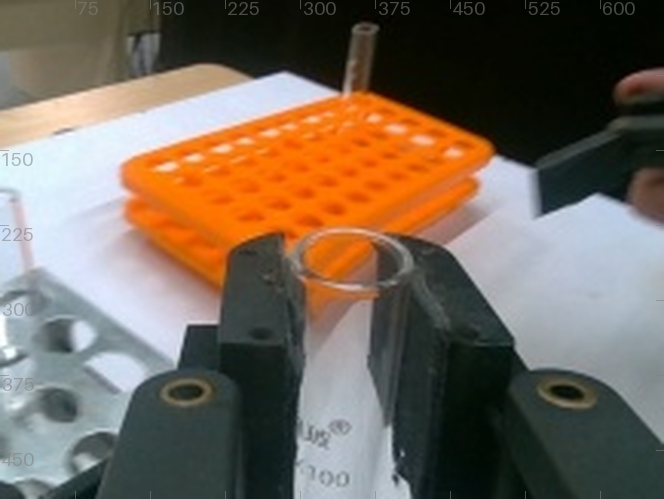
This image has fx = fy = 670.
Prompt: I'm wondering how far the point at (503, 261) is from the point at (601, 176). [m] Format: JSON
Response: {"answer_m": 0.159}

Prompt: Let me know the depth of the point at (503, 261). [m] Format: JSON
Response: {"answer_m": 0.447}

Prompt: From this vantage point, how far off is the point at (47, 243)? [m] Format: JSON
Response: {"answer_m": 0.369}

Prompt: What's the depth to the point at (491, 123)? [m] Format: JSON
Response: {"answer_m": 1.216}

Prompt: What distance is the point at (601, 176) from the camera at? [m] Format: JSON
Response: {"answer_m": 0.293}

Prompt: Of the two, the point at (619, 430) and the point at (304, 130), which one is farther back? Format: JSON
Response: {"answer": "point at (304, 130)"}

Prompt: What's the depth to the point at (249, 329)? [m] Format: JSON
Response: {"answer_m": 0.082}

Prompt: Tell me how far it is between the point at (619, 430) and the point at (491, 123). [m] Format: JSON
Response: {"answer_m": 1.197}

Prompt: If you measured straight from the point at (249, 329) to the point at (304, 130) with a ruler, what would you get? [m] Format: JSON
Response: {"answer_m": 0.381}

